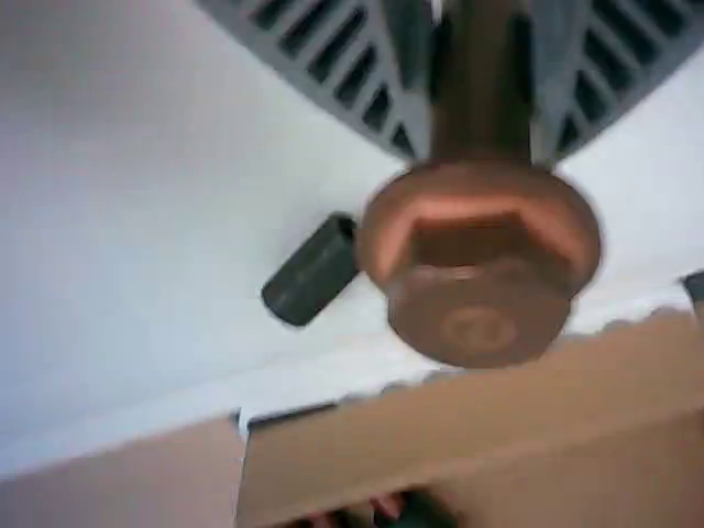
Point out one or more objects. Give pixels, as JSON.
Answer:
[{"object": "loose black sleeve", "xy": [310, 272]}, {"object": "copper bolt", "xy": [479, 265]}, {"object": "cardboard box", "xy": [462, 441]}]

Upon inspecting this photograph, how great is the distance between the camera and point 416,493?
25.5 cm
